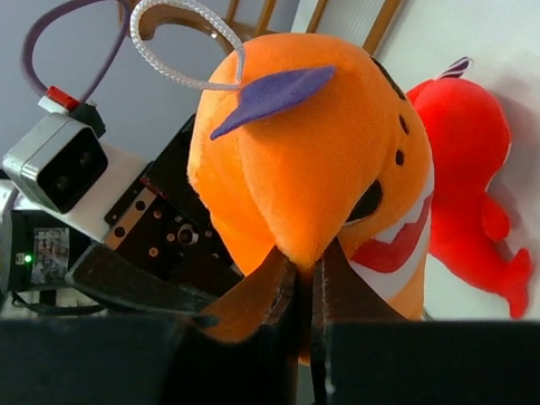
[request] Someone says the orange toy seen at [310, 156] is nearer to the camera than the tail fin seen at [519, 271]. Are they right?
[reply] Yes.
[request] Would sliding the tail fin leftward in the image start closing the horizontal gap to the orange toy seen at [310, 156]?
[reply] Yes.
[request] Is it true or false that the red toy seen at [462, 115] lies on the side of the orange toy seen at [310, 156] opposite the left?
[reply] True.
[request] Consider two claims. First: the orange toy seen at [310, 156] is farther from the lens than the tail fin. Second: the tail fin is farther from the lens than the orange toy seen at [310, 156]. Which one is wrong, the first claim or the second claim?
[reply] The first claim.
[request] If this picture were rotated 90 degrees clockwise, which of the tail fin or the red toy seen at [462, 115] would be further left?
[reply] The tail fin.
